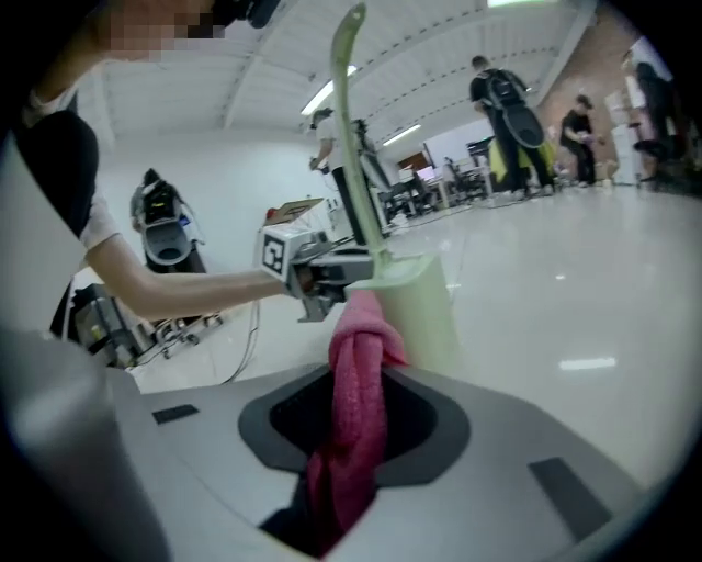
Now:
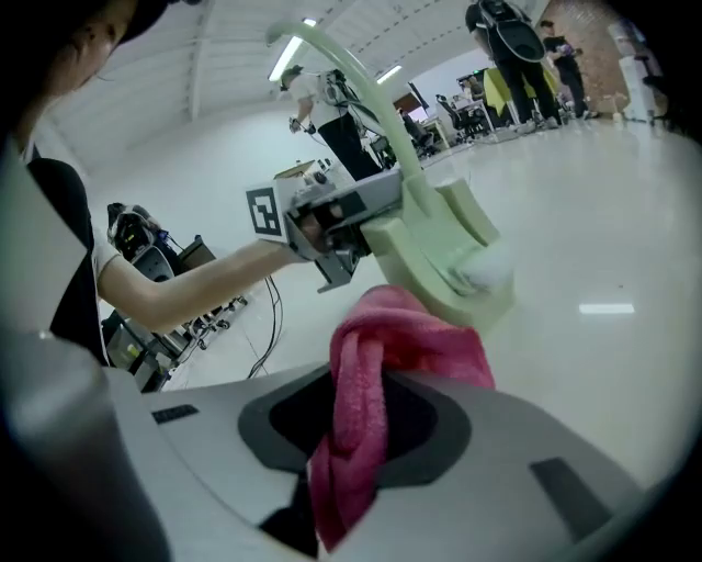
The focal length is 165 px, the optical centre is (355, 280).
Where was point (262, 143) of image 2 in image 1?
[280, 169]
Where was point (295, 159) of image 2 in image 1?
[307, 194]
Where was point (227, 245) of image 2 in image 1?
[220, 256]
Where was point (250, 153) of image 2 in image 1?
[267, 175]
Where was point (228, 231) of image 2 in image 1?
[225, 243]
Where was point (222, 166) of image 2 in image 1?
[237, 180]
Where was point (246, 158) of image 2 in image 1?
[261, 179]
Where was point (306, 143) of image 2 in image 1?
[320, 180]
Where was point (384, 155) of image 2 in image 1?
[388, 205]
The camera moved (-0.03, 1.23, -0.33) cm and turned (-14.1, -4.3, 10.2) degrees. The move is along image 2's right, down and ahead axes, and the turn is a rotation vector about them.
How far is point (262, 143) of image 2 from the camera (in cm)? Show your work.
Same point in image 1: (280, 169)
Lens distortion: too large to triangulate
Estimated depth ~ 216.4 cm
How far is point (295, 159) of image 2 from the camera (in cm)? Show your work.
Same point in image 1: (307, 194)
Lens distortion: too large to triangulate
Estimated depth ~ 259.7 cm
